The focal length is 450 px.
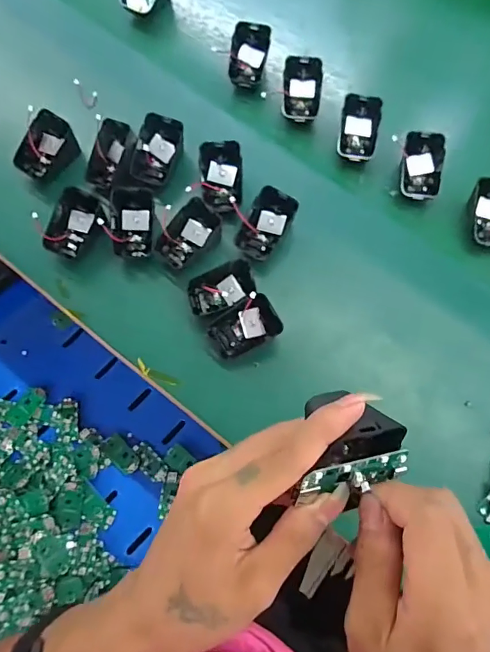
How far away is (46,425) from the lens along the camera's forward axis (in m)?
0.656

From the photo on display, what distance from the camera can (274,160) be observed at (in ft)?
1.762

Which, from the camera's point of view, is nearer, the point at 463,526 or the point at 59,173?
the point at 463,526

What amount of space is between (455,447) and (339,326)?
16.9 cm

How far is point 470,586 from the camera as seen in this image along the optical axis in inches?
6.60

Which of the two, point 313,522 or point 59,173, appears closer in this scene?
point 313,522

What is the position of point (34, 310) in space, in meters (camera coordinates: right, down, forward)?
(-0.316, -0.013, 0.703)

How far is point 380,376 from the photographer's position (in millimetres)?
456

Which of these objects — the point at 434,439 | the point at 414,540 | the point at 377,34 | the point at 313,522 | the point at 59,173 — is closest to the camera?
the point at 414,540

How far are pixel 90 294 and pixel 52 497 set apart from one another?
31.5cm

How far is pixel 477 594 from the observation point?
0.545 ft

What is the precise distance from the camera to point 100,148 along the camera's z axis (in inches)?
20.24

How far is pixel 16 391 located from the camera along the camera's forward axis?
67.5cm

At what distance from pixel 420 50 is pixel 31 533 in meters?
1.000

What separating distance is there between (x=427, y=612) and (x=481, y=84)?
2.988ft

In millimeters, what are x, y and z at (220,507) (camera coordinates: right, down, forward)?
(-10, 82, 190)

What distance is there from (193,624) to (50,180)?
478 mm

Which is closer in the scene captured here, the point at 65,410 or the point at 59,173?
the point at 59,173

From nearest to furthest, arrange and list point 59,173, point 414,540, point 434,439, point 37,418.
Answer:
point 414,540 < point 434,439 < point 59,173 < point 37,418

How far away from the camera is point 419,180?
50.9 centimetres

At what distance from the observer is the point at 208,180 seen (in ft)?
1.638

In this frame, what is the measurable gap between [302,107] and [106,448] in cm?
51.6

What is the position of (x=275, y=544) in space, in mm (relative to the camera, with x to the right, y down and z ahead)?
(15, 105, 200)
